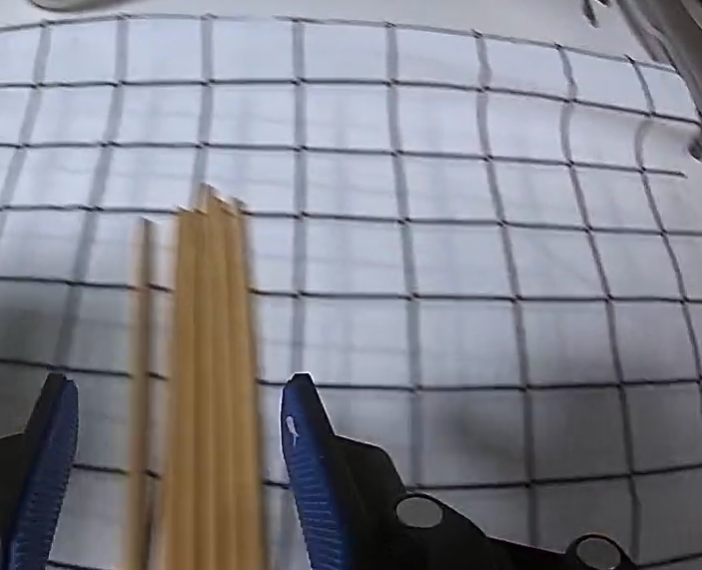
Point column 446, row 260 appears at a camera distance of 11 inches.
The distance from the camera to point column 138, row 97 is 12 inches.
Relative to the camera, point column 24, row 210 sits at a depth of 10 inches.
